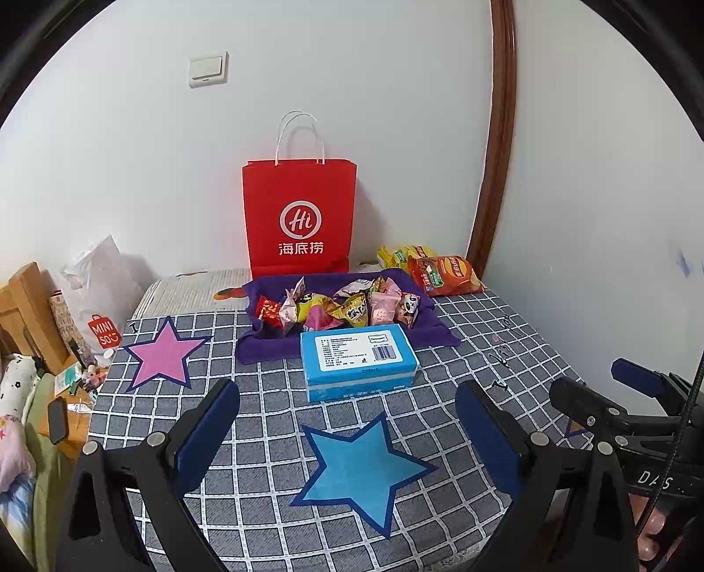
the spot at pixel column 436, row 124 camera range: 57.9 centimetres
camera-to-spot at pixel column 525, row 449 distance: 6.1 centimetres
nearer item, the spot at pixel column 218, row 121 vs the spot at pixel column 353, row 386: the spot at pixel column 353, row 386
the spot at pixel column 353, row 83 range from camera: 47.3 centimetres
